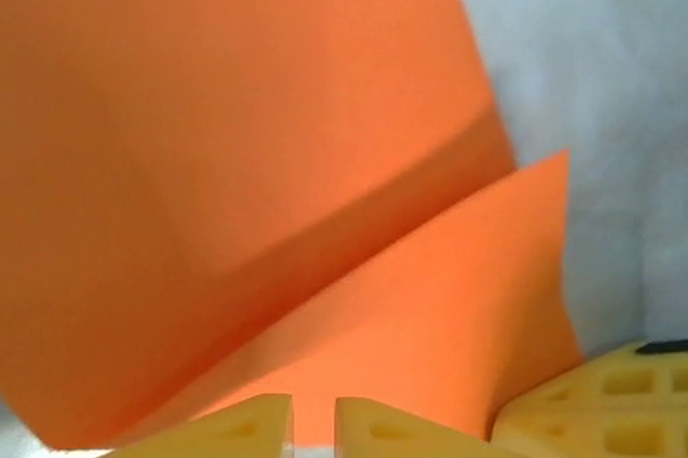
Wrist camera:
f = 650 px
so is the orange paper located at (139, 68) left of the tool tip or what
Yes.
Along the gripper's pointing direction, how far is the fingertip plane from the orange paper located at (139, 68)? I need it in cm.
2.5 centimeters.
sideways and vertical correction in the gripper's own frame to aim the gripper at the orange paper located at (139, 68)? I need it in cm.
Left 2.6 centimeters, then up 4.6 centimeters.
